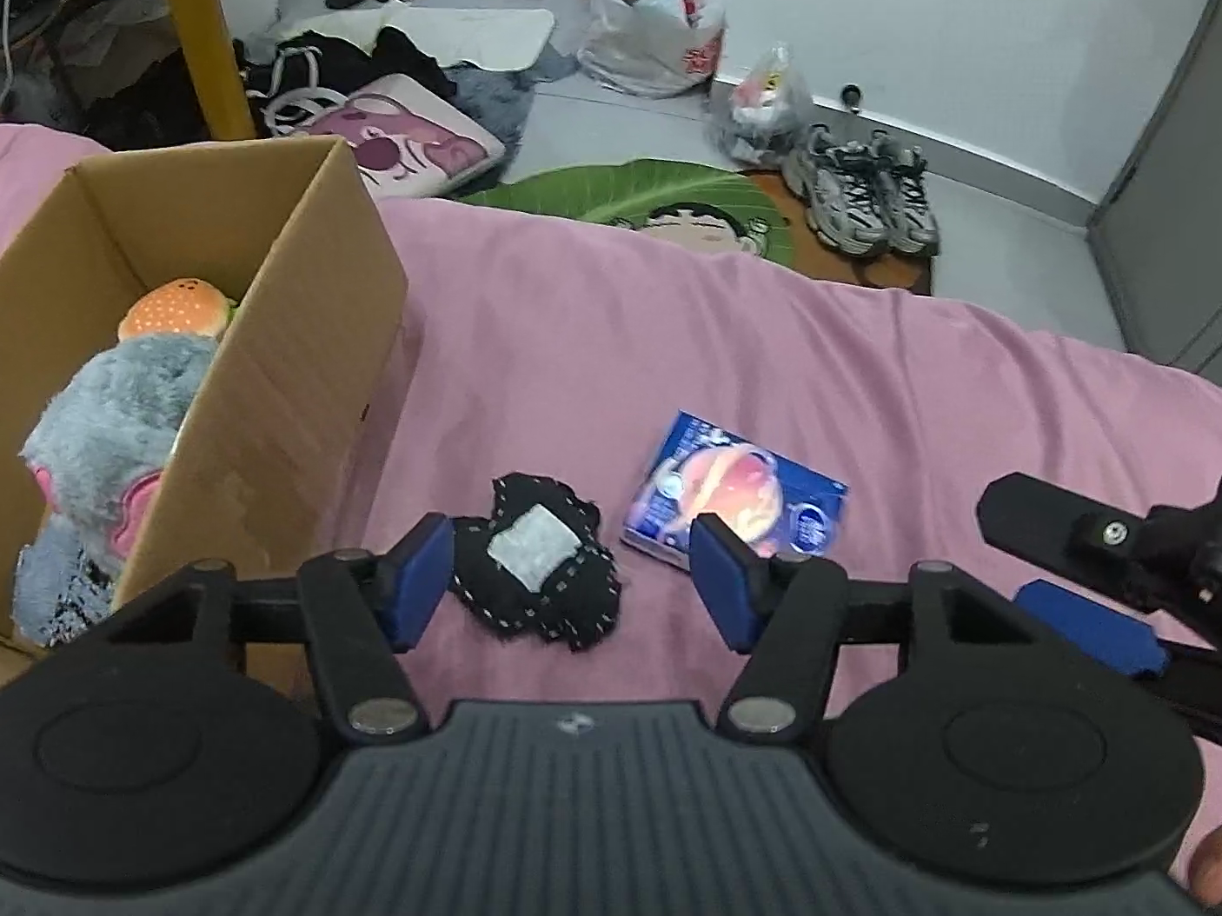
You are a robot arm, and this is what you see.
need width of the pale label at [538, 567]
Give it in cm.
2.3 cm
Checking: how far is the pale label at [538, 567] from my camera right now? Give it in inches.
7.8 in
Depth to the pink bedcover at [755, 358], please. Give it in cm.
26.7 cm
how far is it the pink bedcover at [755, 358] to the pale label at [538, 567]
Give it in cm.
13.1 cm
